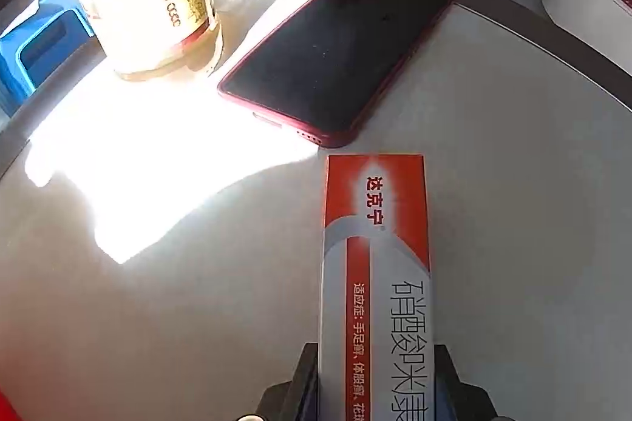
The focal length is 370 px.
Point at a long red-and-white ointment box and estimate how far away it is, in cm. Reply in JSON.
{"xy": [376, 324], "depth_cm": 9.2}
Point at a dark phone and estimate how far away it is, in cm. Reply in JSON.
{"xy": [336, 51], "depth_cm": 15.6}
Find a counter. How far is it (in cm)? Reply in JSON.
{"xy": [530, 216], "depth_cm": 14.5}
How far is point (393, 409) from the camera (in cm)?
8.6
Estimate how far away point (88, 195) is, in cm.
12.9
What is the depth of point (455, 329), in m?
0.13
